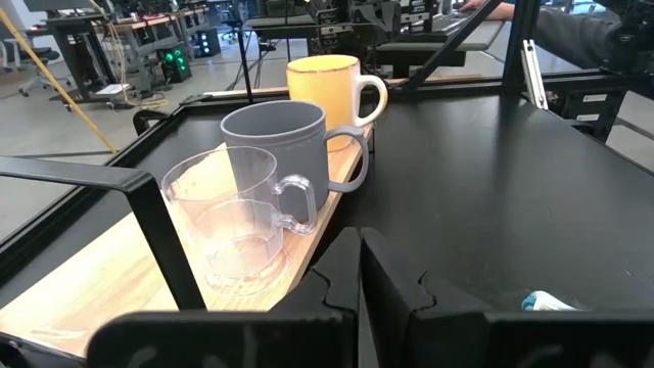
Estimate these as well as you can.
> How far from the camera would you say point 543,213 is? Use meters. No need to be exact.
The depth is 0.34 meters.
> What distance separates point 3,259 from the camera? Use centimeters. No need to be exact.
33 centimeters.
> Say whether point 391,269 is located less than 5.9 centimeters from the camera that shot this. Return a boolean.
False
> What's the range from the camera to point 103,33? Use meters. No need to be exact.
Roughly 3.85 meters.
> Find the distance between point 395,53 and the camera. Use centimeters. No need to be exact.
It's roughly 98 centimeters from the lens.
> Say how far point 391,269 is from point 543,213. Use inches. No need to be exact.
Roughly 13 inches in a straight line.
